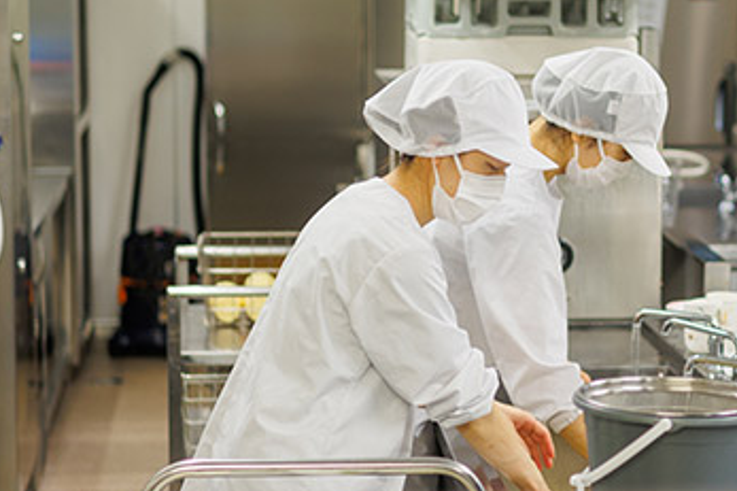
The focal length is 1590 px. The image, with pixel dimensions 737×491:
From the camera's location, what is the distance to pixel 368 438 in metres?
2.36

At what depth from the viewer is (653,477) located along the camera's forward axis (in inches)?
60.3

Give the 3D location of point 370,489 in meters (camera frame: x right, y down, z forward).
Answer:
(0.00, 0.36, 2.33)

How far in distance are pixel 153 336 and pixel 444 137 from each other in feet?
14.8

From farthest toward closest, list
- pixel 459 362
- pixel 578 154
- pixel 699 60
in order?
pixel 699 60 > pixel 578 154 > pixel 459 362

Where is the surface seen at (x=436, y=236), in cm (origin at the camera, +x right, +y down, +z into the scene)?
(13, -2, 305)

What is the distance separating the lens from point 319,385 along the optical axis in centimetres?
232

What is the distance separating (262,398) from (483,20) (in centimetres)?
171

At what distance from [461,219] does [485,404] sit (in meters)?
0.37

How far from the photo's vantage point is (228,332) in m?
3.47

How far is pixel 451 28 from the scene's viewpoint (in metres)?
3.77

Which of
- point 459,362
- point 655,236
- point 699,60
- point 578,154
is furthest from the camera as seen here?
point 699,60

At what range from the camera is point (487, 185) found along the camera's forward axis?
8.39ft

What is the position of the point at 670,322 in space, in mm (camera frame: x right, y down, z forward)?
(582, 148, 3041)

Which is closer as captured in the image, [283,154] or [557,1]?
[557,1]

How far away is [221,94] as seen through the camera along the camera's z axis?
6662 millimetres

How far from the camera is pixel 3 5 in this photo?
168 inches

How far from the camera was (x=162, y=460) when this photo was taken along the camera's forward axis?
5.49 meters

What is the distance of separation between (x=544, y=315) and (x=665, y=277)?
2.03 metres

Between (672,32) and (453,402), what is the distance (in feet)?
14.2

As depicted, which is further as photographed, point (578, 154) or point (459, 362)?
point (578, 154)

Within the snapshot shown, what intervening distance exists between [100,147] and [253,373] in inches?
194
